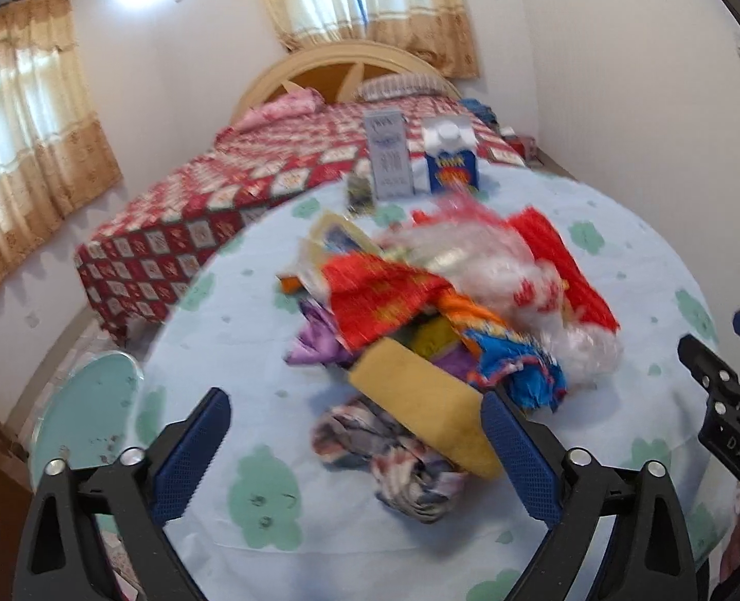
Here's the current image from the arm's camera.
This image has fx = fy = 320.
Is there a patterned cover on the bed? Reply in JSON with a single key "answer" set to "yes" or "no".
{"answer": "yes"}

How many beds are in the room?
Just one bed

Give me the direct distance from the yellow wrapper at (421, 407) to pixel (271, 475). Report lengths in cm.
10.1cm

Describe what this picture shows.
A robot gripper reaches over a table with a pale cloth, on which lie a heap of colorful wrappers and plastic bags, a yellow block and a crumpled patterned cloth, with a bed and curtained windows behind.

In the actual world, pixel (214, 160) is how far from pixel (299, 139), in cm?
54.0cm

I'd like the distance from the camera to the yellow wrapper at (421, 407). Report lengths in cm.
12.3cm

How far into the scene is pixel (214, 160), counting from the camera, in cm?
132.0cm

